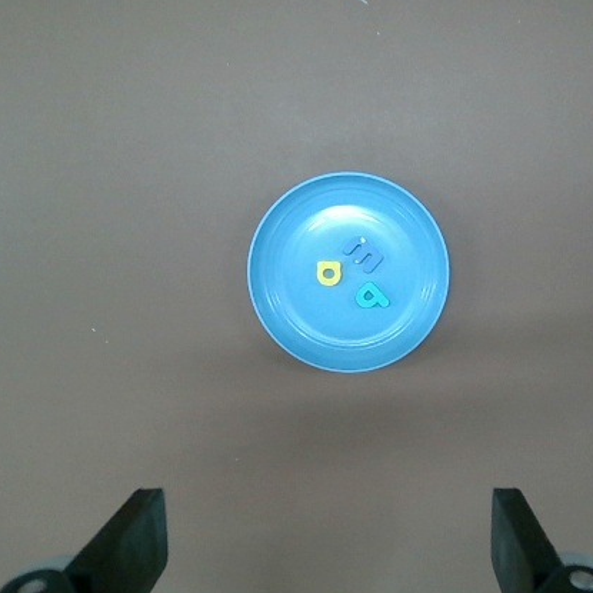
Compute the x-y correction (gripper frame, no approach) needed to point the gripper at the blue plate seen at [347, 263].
left by 0.8 cm, up by 5.6 cm
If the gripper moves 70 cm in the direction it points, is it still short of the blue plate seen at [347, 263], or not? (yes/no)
no
